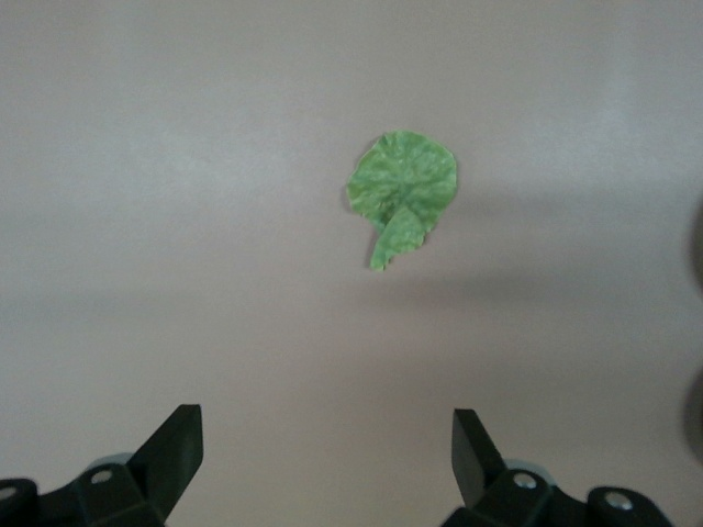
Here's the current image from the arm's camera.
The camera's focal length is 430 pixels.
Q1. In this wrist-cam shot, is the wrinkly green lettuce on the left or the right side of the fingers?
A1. right

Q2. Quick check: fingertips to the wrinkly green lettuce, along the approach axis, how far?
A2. 29.9 centimetres

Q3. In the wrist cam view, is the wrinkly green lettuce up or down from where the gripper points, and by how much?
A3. 12.4 centimetres up

